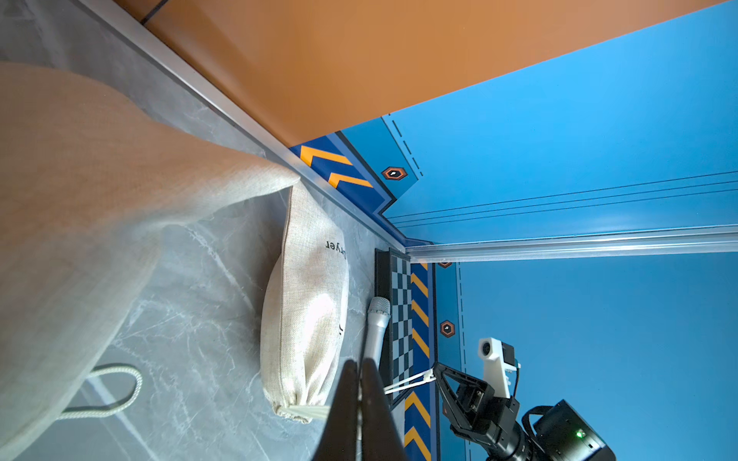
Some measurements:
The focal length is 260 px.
Q: Which one is more in the foreground, the surface at [443, 75] or the surface at [547, 205]?
A: the surface at [443, 75]
Q: I want to know how far the surface at [175, 323] is from the camera.
A: roughly 23.1 cm
Q: From where the camera stands, is the surface at [216, 284] or the surface at [107, 269] closer?
A: the surface at [107, 269]
Q: From the camera, how far is the surface at [538, 161]?
A: roughly 40.5 cm
